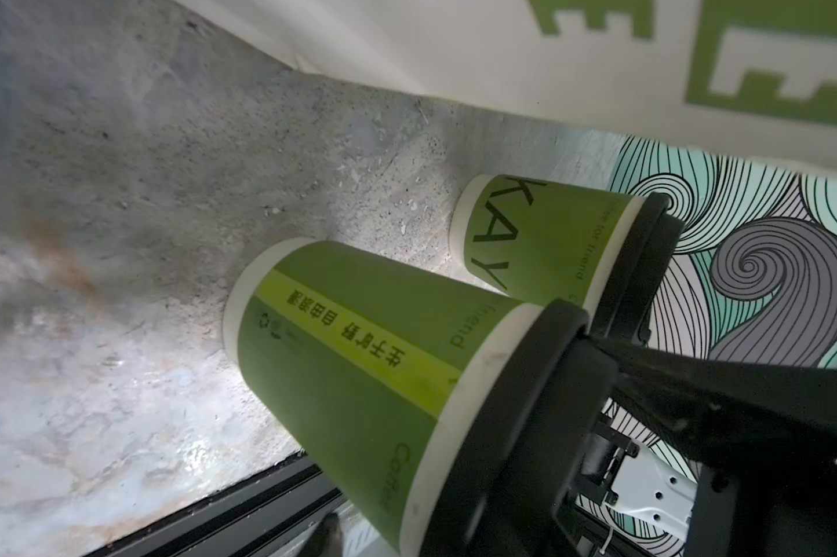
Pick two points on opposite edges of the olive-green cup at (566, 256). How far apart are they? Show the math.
Real size: about 12.2 cm
Opposite edges: (449, 241), (665, 269)
Size in the image = sqrt((665 - 449)^2 + (269 - 241)^2) = 218 px
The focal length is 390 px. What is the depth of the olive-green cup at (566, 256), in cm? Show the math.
Depth = focal length * real size / size in the image = 390 * 12.2 / 218 = 21.8 cm
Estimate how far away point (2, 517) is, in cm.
10.5
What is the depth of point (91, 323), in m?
0.11
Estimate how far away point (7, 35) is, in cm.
7.7
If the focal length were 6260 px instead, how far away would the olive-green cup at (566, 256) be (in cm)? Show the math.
Depth = focal length * real size / size in the image = 6260 * 12.2 / 218 = 350.3 cm
